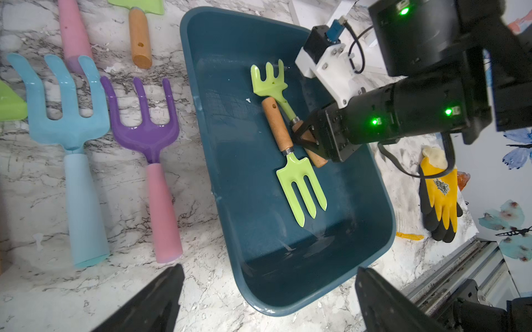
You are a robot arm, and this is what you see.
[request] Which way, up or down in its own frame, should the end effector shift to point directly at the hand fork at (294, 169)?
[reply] In gripper coordinates, the vertical direction toward the hand fork at (294, 169) is down.
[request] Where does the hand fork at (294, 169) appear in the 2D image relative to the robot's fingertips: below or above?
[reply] The hand fork at (294, 169) appears above the robot's fingertips in the 2D image.
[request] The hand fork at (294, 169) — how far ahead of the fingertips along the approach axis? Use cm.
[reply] Close to 20.7 cm.
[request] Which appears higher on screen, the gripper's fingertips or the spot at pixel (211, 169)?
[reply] The spot at pixel (211, 169) is higher in the image.
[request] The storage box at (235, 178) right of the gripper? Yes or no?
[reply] no
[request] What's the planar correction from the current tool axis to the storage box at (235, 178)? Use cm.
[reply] Move the gripper 4.6 cm left and 4.1 cm down.
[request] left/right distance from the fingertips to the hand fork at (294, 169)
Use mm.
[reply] My estimate is 43 mm right.
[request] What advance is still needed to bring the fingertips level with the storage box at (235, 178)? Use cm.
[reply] The storage box at (235, 178) is 16.7 cm ahead.
